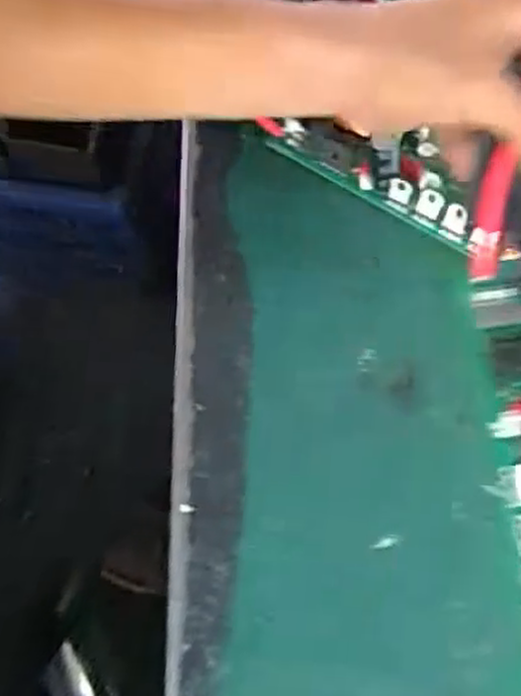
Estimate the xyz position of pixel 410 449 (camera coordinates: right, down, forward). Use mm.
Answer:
(85, 54, 420)

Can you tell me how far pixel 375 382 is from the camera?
1.410ft

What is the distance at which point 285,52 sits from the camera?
317mm

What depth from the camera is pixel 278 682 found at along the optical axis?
1.269ft

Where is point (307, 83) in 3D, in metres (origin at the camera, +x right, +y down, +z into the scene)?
(0.021, -0.120, 0.324)

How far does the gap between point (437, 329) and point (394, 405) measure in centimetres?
4.9

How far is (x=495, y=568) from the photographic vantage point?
1.284 ft

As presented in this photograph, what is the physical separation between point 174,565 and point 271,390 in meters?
0.102

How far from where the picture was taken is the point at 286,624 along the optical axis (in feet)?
1.312

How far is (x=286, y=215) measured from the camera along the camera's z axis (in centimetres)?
47.2

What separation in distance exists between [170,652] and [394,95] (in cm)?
28.6

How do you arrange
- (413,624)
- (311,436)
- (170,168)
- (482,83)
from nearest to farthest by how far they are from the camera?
1. (482,83)
2. (413,624)
3. (311,436)
4. (170,168)

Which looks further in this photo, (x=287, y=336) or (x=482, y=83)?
(x=287, y=336)

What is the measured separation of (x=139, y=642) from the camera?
1028mm

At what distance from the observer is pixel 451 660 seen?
37.8 centimetres

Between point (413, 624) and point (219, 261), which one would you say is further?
point (219, 261)

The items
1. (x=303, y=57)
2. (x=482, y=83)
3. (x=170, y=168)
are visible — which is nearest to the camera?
(x=482, y=83)

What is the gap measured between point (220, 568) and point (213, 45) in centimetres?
25.6

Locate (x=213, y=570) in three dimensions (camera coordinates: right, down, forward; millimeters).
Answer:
(-21, 107, 402)

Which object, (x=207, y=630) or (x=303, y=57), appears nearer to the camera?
(x=303, y=57)

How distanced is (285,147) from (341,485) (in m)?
0.219

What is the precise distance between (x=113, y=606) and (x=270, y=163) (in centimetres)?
71.7

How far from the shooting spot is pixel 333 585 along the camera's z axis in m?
0.406
